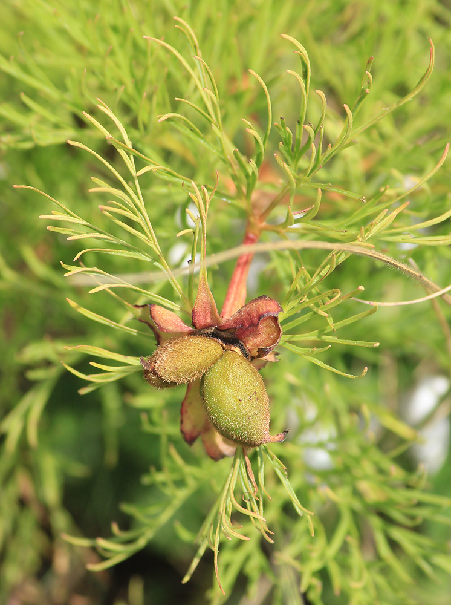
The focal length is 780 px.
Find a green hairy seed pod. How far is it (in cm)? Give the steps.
Position in the image: (238, 402)
Endpoints: (220, 358), (257, 445)
Size in pixels = √((257 − 220)² + (445 − 358)²) = 95 px
Real size ≈ 2.0 cm
Depth = focal length × real size / size in pixels = 780 × 2.0 / 95 = 16.4 cm
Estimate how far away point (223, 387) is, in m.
0.161
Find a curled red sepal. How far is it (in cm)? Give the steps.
Position in the image: (202, 425)
Endpoints: (186, 389), (220, 458)
Size in pixels = √((220 − 186)² + (458 − 389)²) = 77 px
Real size ≈ 1.8 cm
Depth = focal length × real size / size in pixels = 780 × 1.8 / 77 = 18.2 cm
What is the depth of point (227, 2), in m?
0.248
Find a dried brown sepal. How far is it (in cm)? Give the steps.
Position in the image: (256, 325)
Endpoints: (251, 356), (264, 296)
Size in pixels = √((264 − 251)² + (356 − 296)²) = 61 px
Real size ≈ 1.3 cm
Depth = focal length × real size / size in pixels = 780 × 1.3 / 61 = 16.6 cm
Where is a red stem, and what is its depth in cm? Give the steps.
Position in the image: (239, 279)
Endpoints: (228, 316), (253, 231)
Size in pixels = √((253 − 228)² + (316 − 231)²) = 89 px
Real size ≈ 2.1 cm
Depth = focal length × real size / size in pixels = 780 × 2.1 / 89 = 18.4 cm
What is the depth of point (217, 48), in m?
0.247
